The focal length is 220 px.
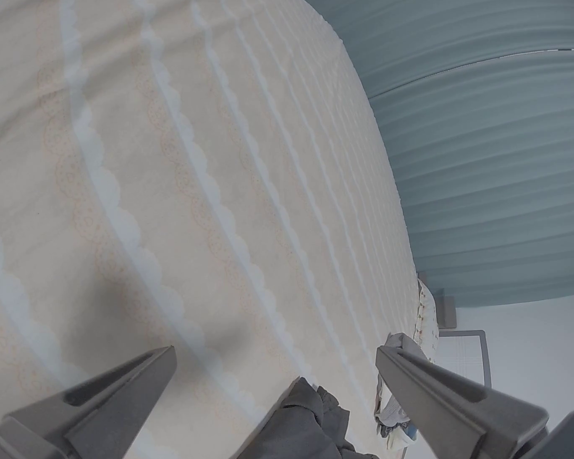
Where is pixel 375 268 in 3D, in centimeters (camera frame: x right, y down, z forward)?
(21.7, 9.4, 51.1)

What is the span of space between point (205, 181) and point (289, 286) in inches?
5.47

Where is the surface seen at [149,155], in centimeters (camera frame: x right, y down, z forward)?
(-9.8, -5.5, 13.7)

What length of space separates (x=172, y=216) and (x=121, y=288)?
6.1 cm

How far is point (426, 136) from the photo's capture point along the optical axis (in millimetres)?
1223

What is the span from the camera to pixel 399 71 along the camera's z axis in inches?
44.89

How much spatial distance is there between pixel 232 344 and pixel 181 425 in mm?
76

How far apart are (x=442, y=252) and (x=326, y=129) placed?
5.001 ft

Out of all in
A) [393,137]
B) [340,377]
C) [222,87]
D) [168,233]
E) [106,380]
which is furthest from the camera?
[393,137]

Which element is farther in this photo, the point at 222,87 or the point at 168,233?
the point at 222,87

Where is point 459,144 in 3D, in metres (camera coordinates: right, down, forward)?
(1.089, -0.554, 1.136)

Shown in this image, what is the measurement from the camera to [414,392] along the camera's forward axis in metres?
0.058

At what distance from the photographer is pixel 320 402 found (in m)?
0.193

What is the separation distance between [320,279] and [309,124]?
25.2 centimetres

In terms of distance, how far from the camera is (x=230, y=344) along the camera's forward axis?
0.161m

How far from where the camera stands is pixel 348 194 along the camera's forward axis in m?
0.434

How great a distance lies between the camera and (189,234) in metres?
0.153

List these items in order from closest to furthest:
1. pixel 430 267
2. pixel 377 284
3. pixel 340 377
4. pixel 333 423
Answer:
pixel 333 423 → pixel 340 377 → pixel 377 284 → pixel 430 267

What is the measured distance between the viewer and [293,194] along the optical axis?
273mm

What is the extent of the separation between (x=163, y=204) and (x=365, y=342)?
43.1 centimetres

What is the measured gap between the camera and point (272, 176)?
246 millimetres

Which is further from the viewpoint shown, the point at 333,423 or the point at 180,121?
the point at 333,423

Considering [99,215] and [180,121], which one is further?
[180,121]
